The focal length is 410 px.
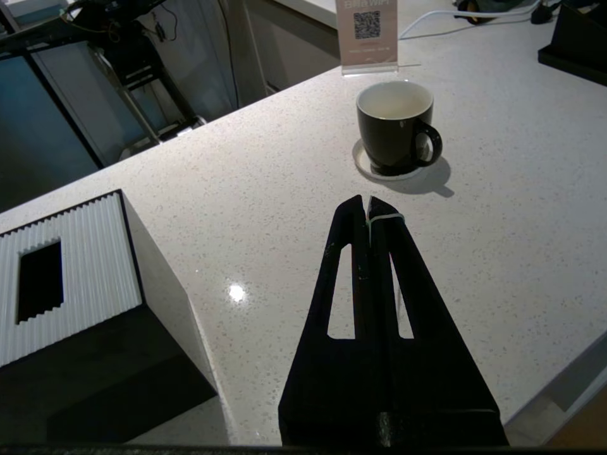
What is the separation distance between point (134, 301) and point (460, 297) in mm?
300

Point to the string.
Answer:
(386,217)

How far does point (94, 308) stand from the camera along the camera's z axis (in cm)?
27.0

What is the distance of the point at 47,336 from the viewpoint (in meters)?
0.262

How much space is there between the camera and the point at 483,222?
0.462 m

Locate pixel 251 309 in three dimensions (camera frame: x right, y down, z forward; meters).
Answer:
(-0.054, 0.087, 0.434)

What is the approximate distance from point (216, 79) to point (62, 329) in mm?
1749

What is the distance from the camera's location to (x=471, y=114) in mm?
598

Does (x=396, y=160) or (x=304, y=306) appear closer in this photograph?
(x=304, y=306)

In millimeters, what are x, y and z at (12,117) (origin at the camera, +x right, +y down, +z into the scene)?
(-983, -372, 1451)

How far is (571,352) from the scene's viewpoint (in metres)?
0.348

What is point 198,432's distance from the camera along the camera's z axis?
1.172 feet

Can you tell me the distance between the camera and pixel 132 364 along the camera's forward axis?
11.71 inches

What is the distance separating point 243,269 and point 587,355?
0.353m

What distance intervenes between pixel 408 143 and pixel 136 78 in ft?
3.709

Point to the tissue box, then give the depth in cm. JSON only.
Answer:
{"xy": [40, 303], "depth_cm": 29.3}

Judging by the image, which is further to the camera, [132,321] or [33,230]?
[33,230]

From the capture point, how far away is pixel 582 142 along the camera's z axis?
52.2 centimetres

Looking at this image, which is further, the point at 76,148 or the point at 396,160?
the point at 76,148
